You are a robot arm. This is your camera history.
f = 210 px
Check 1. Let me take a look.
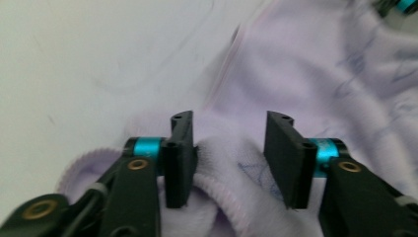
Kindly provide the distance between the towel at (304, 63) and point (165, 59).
Approximately 11.5 cm
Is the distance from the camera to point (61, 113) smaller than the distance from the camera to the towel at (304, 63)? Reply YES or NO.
YES
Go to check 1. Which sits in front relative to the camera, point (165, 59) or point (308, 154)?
Point (308, 154)
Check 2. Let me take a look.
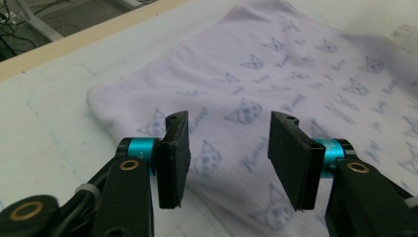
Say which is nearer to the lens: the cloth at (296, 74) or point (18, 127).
Point (18, 127)
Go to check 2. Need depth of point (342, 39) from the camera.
Approximately 31.9 cm
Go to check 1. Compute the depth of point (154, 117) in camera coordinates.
Approximately 15.4 cm
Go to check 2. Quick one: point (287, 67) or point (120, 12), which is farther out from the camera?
Point (120, 12)
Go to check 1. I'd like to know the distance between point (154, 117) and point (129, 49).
Approximately 6.6 cm
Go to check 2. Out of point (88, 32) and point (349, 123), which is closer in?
Point (349, 123)
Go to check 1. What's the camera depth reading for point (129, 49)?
Approximately 17.7 cm
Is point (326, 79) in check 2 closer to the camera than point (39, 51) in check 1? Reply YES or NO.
NO
